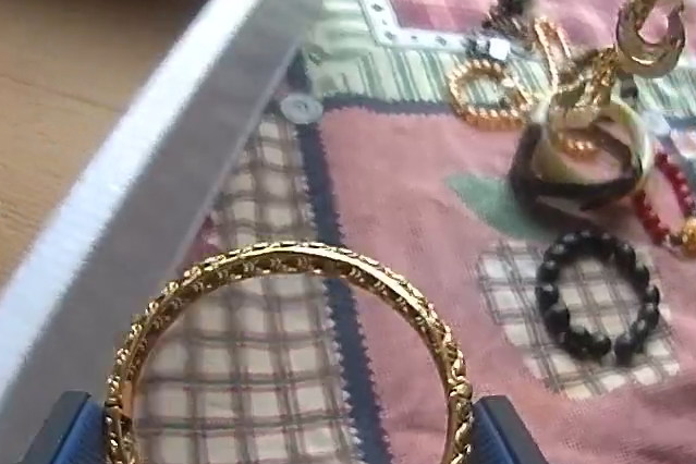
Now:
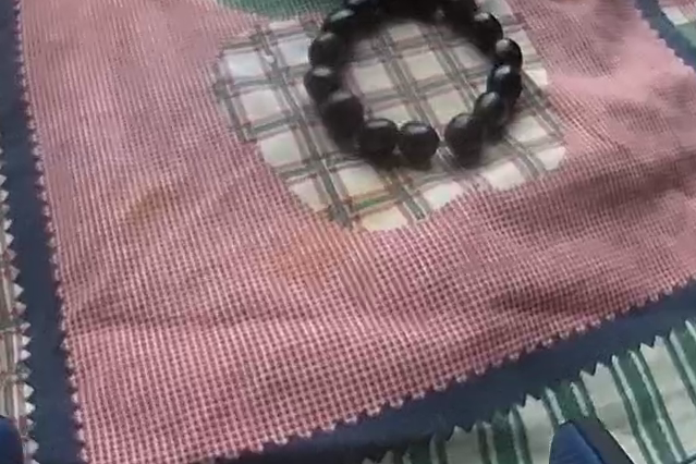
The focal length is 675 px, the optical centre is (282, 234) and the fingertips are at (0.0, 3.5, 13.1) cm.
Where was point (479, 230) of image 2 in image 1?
[633, 407]
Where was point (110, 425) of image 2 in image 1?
out of view
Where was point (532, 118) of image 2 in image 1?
[660, 341]
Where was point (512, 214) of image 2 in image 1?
[649, 400]
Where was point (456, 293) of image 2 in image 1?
[618, 442]
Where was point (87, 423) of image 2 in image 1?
out of view
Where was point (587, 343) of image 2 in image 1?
out of view
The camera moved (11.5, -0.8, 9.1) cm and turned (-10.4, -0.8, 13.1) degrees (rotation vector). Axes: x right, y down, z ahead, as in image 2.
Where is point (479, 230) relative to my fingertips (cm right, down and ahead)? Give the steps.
Same point in image 1: (633, 407)
Lens distortion: too large to triangulate
Estimated depth: about 18.0 cm
Right of the camera = (x - centre x) * depth / focal length = (479 - 282) * 18.0 / 675 = 5.3 cm
Down from the camera = (y - centre y) * depth / focal length = (230 - 234) * 18.0 / 675 = -0.1 cm
Offset = (right, down, depth) - fingertips = (5.3, -0.1, 18.0) - (0.0, 3.5, 13.1) = (5.3, -3.6, 4.9) cm
Between the fingers? no
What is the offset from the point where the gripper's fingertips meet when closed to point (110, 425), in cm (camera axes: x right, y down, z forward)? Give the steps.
Same point in image 1: out of view, so can't triangulate
Estimated depth: about 15.8 cm
Right of the camera: about -4.2 cm
Down from the camera: about 4.7 cm
Offset = (right, down, depth) - fingertips = (-4.2, 4.7, 15.8) - (0.0, 3.5, 13.1) = (-4.2, 1.2, 2.7) cm
Between the fingers? no
